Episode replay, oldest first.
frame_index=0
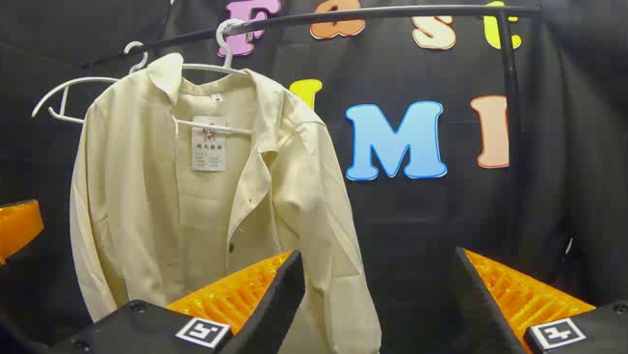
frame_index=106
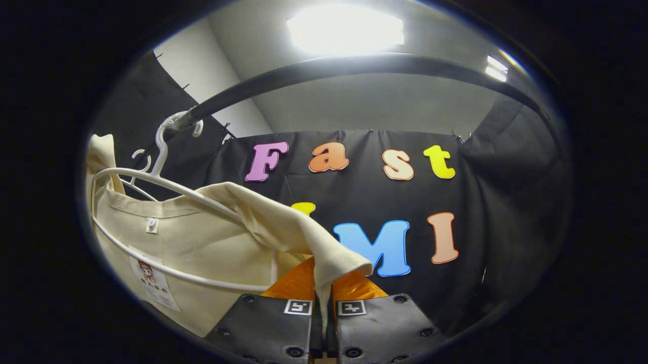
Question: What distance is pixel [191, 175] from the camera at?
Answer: ~32.2 in.

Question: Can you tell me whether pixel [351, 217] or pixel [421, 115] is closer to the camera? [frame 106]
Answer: Pixel [351, 217].

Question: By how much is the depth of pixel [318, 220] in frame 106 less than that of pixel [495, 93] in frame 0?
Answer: 7.4 in.

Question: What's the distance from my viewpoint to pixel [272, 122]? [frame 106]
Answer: ~89.5 in.

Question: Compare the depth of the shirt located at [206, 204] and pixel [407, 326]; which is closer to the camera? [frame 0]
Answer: The shirt located at [206, 204].

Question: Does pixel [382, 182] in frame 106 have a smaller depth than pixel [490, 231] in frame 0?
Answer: Yep.

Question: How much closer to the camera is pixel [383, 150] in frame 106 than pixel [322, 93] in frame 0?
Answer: 7.8 in.

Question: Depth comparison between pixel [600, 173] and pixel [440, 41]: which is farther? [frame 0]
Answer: Pixel [440, 41].

